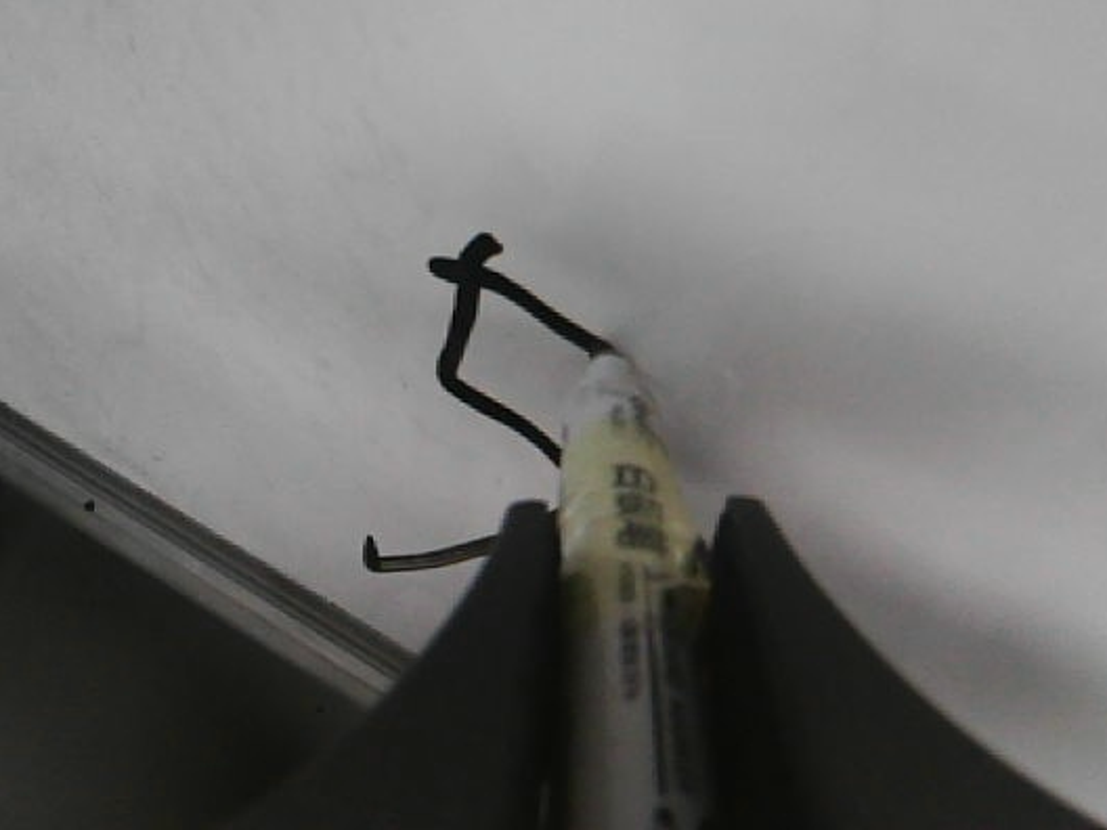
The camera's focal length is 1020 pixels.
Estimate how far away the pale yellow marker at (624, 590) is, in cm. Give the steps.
Actual span ≈ 1.3 cm
Endpoints: (563, 591), (708, 590)
Span in the image = √((708 − 563)² + (591 − 590)²) = 145 px
Distance from the camera = focal length × actual span / span in the image = 1020 × 1.3 / 145 = 9.1 cm
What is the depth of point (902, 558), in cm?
17.7
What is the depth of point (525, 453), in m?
0.202
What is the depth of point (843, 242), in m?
0.160
